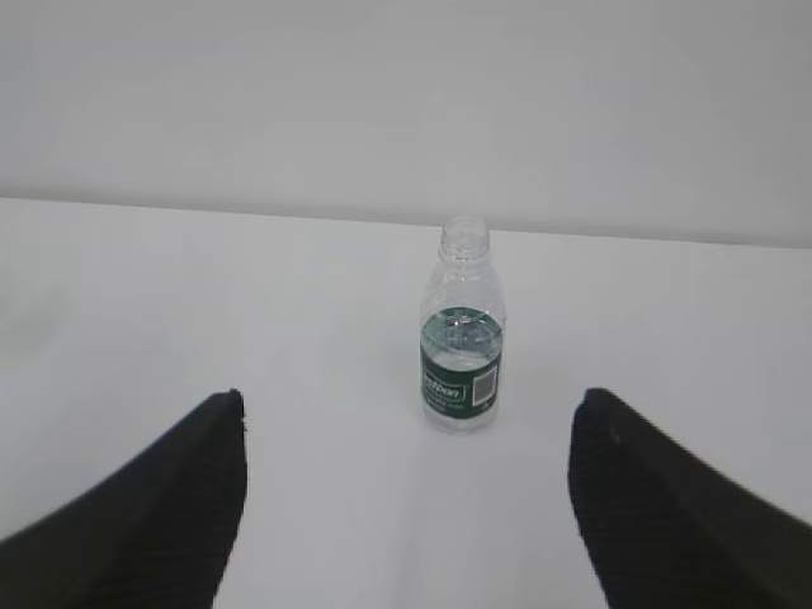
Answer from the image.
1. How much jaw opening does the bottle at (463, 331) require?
56 millimetres
